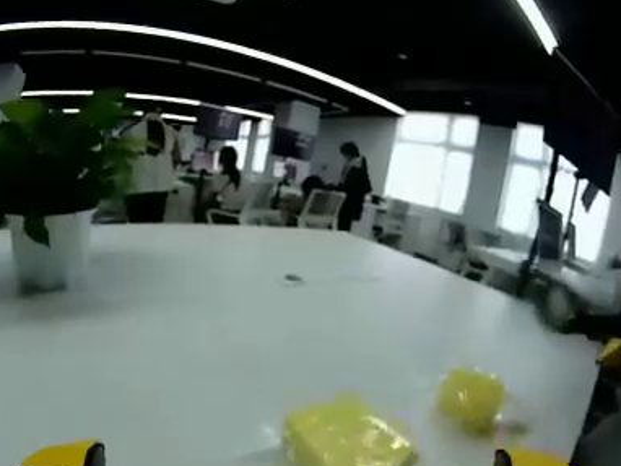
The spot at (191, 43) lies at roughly 405 centimetres from the camera.
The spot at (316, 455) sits 20 centimetres from the camera.
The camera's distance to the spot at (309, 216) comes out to 342 centimetres.
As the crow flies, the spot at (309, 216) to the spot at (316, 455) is 324 centimetres.
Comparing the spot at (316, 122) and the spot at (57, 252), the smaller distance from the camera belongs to the spot at (57, 252).
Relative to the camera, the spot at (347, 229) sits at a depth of 389 centimetres.
